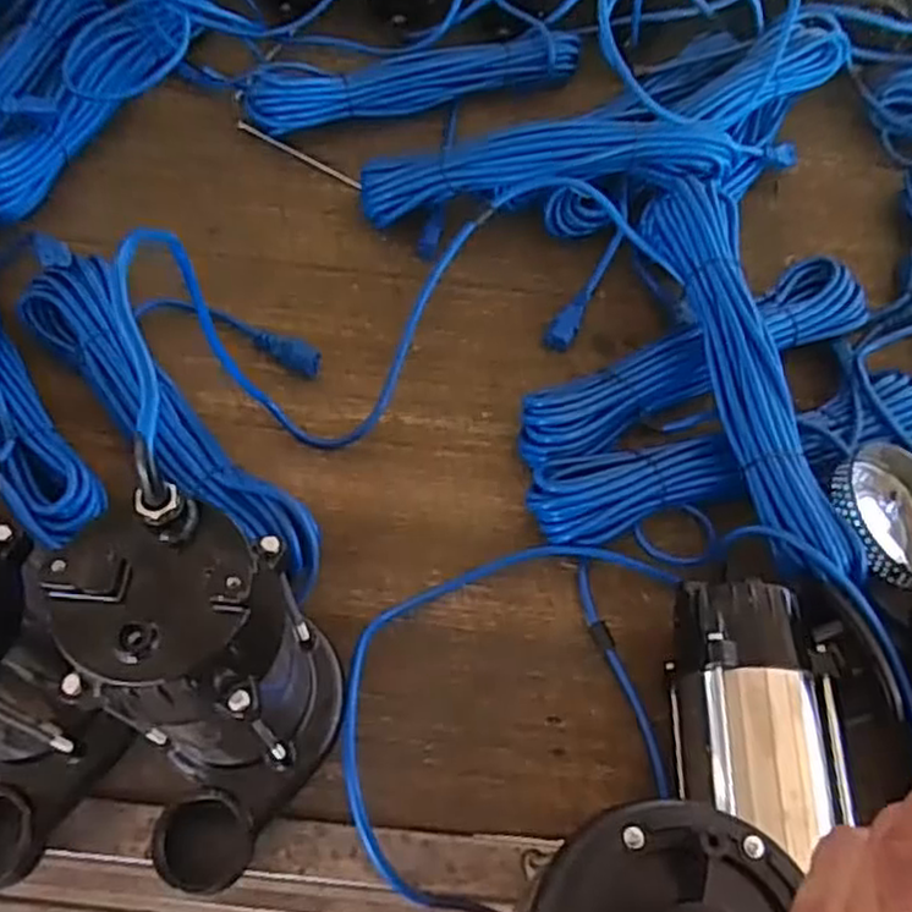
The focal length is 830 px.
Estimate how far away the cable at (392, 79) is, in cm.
86.3
